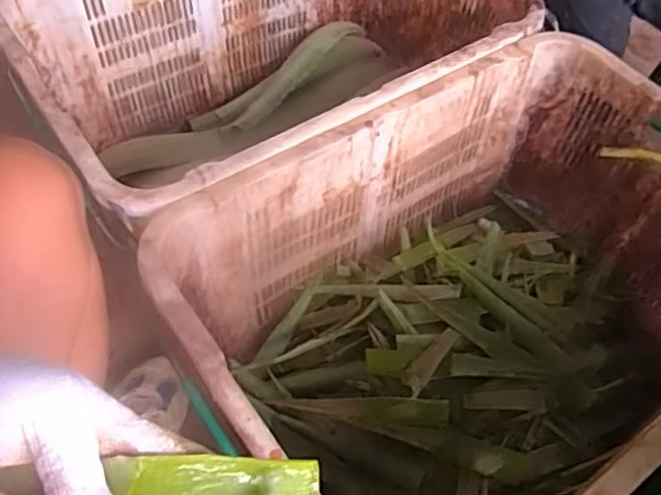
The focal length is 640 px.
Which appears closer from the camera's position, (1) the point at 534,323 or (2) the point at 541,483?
(2) the point at 541,483

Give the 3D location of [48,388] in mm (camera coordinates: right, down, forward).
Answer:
(-120, 60, 274)

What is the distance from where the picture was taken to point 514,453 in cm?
71.2

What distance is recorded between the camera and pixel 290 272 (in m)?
0.880

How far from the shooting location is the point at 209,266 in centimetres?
73.8

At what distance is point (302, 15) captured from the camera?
124.1 cm

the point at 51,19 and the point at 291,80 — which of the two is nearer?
the point at 51,19

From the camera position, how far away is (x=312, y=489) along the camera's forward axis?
32.9 cm

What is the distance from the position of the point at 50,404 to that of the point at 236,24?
102.1 cm

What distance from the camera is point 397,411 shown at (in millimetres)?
725

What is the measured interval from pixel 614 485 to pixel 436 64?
547mm

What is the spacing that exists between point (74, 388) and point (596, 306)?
2.421 ft

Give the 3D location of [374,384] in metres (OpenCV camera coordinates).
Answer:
(0.053, 0.163, 0.754)

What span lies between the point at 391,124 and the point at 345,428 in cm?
37.0

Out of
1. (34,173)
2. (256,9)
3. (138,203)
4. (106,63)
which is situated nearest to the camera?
(34,173)

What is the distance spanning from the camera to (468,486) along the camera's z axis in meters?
0.690

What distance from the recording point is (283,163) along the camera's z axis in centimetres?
70.9

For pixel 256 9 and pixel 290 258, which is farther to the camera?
pixel 256 9

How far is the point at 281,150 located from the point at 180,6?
0.489 meters

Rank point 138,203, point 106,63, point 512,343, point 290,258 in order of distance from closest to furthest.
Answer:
1. point 138,203
2. point 512,343
3. point 290,258
4. point 106,63

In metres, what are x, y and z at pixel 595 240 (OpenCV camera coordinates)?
(0.427, -0.011, 1.014)

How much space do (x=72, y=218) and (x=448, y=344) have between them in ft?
1.512

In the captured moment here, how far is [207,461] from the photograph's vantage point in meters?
0.306
